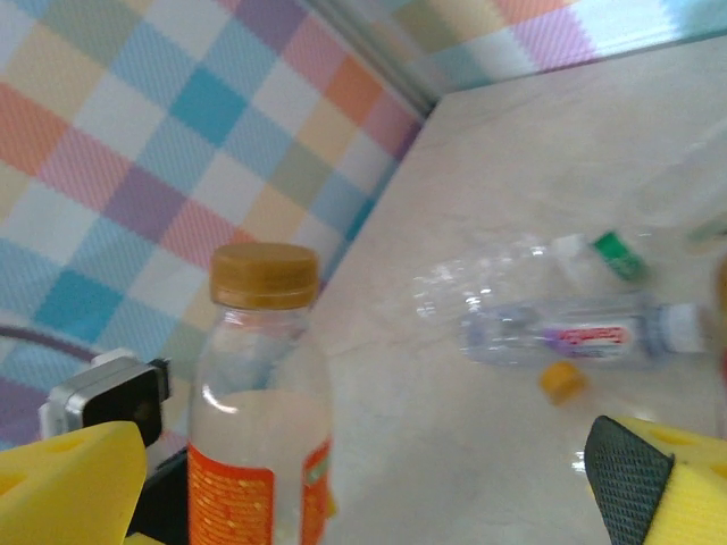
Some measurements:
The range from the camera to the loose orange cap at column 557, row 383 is 32.0 cm.
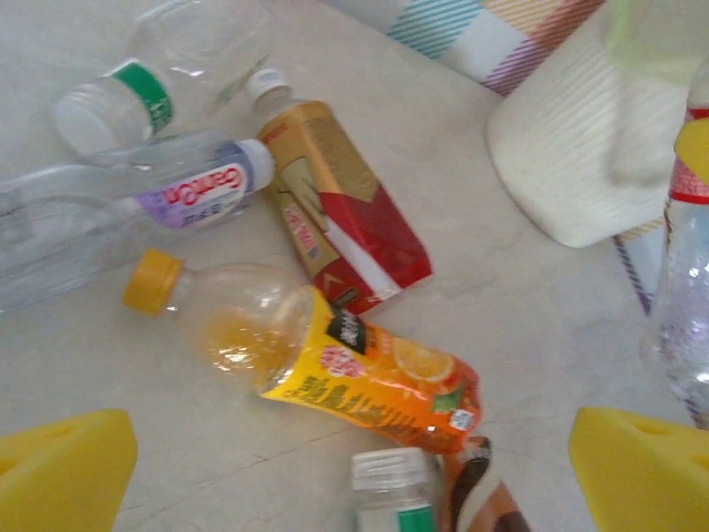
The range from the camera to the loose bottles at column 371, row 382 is 22.5 cm.
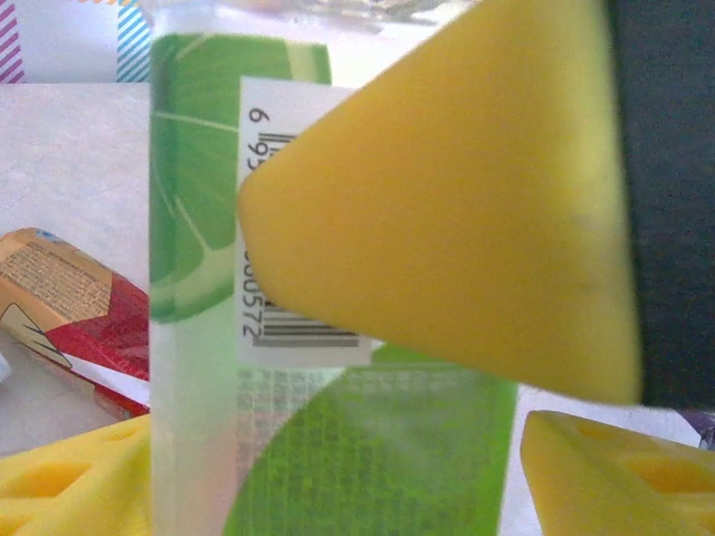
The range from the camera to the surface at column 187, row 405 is 6.0 cm.
